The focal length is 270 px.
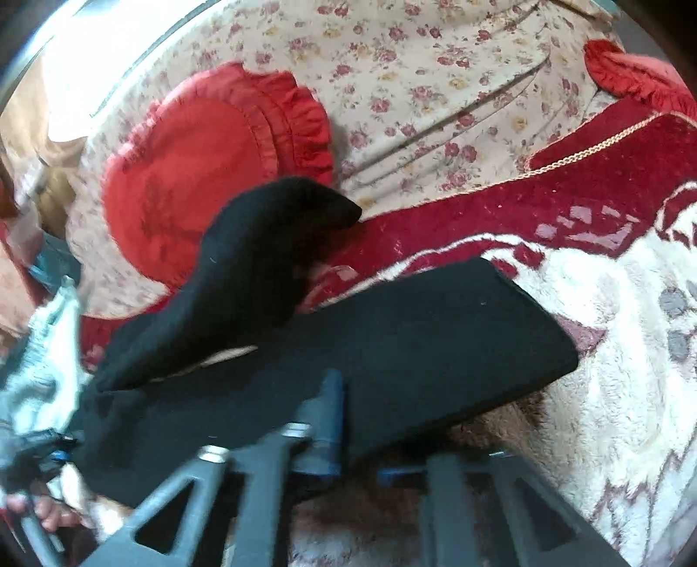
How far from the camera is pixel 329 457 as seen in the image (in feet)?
0.246

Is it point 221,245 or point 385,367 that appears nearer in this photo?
point 385,367

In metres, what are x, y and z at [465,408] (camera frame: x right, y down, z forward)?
(0.039, 0.034, 0.081)

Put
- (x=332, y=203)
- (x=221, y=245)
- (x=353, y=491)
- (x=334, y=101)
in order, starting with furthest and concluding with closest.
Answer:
(x=334, y=101) → (x=332, y=203) → (x=221, y=245) → (x=353, y=491)

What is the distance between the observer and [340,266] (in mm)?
212

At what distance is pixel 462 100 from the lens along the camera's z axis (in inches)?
10.19

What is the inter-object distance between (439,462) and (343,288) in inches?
5.49

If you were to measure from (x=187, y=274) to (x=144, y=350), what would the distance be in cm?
22.2

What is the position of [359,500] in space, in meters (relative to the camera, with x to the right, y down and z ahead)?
(0.004, 0.084, 0.097)

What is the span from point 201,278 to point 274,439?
0.397ft

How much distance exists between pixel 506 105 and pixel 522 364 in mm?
378

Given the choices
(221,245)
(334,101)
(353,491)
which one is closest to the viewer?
(353,491)

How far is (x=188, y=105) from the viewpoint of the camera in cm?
20.1

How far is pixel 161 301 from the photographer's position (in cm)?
34.1

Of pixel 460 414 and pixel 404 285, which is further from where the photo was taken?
pixel 404 285

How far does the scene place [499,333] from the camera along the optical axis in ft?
0.327

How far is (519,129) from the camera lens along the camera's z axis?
0.846 ft

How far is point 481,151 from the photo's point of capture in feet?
0.946

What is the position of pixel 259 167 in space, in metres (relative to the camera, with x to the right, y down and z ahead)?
(-0.105, -0.163, 0.266)

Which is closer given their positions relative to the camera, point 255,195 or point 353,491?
point 353,491

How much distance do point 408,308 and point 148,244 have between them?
393mm

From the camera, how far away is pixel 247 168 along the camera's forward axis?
26.4cm

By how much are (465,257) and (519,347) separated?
0.314 feet
